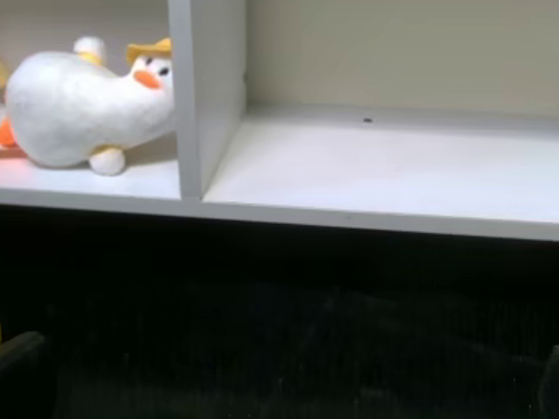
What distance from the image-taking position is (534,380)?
11.95 inches

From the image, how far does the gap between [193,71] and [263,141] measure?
0.384ft

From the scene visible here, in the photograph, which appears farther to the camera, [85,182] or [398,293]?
[398,293]

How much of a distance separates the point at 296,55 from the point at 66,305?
0.264 meters

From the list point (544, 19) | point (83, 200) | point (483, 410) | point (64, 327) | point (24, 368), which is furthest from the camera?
point (544, 19)

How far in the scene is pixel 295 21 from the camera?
41.5 centimetres

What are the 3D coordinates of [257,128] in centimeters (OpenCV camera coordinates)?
(-1.7, -6.4, 40.7)

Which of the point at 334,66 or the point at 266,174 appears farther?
the point at 334,66

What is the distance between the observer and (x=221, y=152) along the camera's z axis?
0.356 m

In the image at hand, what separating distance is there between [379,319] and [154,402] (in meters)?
0.152

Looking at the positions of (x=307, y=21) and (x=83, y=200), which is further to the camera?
(x=307, y=21)

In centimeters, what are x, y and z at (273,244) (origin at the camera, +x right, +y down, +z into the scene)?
(-0.5, 2.9, 42.3)

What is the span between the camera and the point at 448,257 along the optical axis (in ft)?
1.327

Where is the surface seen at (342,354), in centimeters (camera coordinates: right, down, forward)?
(4.0, 9.1, 32.4)

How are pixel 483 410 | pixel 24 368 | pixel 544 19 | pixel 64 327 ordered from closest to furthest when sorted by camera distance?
pixel 24 368, pixel 483 410, pixel 64 327, pixel 544 19

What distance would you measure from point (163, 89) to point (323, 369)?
0.196 metres

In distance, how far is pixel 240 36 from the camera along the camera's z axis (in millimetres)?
397

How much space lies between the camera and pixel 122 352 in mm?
328

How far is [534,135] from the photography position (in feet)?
1.317

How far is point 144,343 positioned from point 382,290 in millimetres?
169

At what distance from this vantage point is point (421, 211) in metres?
0.303

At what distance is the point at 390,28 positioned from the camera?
40.8cm

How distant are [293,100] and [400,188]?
0.526 feet
